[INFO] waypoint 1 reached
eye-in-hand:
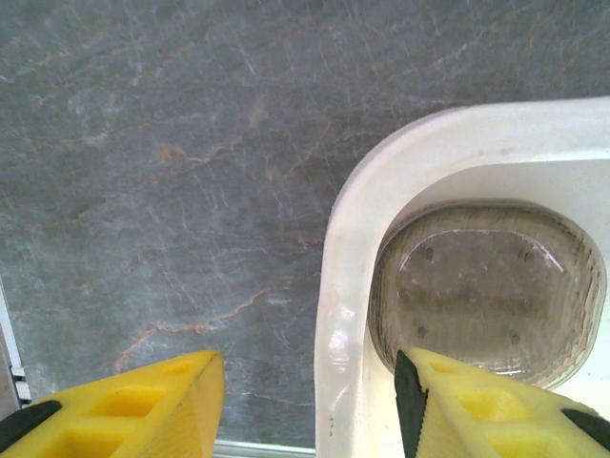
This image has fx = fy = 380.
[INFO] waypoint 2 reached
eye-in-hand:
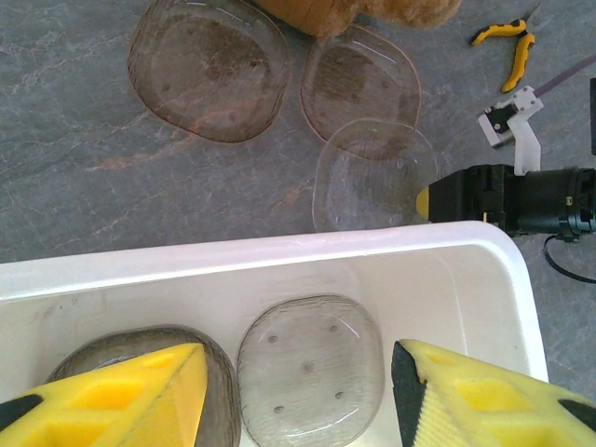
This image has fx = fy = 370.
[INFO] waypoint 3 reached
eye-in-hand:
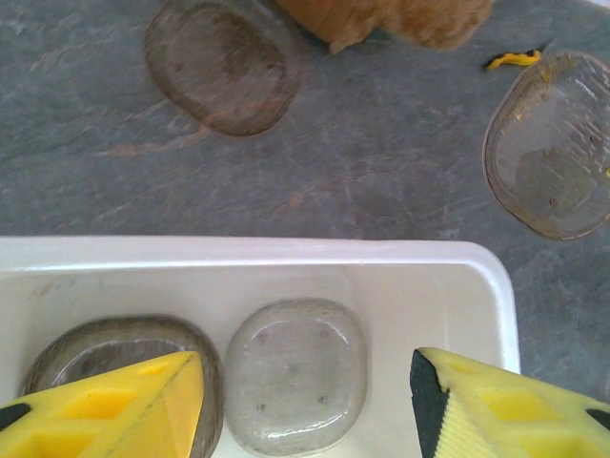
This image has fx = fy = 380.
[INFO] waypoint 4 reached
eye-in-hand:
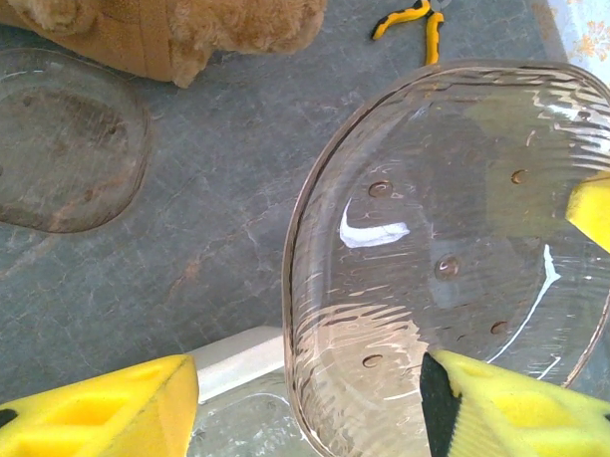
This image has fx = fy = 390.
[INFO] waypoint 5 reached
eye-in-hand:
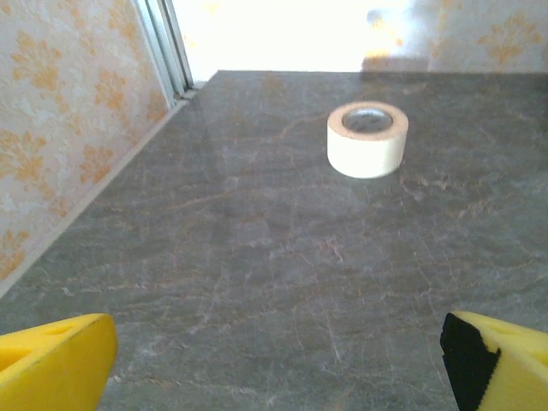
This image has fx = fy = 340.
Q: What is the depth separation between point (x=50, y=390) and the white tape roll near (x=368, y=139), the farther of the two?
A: 19.6 cm
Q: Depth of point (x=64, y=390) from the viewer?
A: 7.5 cm
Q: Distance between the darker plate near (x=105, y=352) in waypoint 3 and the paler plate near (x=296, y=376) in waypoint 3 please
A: 17.3 cm
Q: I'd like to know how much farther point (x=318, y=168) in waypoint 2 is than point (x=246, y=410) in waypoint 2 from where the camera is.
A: 6.5 cm
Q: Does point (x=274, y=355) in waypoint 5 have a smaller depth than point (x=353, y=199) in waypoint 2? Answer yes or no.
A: yes
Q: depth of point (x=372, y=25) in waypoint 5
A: 40.3 cm
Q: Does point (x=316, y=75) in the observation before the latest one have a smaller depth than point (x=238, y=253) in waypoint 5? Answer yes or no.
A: no
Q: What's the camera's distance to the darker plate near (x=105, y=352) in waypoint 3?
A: 29.6 cm
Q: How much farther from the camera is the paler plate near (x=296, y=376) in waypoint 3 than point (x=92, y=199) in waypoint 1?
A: 6.6 cm
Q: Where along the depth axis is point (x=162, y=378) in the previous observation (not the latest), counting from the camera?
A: 7.7 cm
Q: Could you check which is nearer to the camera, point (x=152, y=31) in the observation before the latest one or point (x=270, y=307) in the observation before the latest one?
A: point (x=152, y=31) in the observation before the latest one
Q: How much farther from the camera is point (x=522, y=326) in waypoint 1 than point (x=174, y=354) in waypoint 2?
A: 18.6 cm
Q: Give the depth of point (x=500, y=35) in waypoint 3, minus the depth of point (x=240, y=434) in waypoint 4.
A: 17.8 cm
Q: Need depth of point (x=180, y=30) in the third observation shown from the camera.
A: 35.0 cm
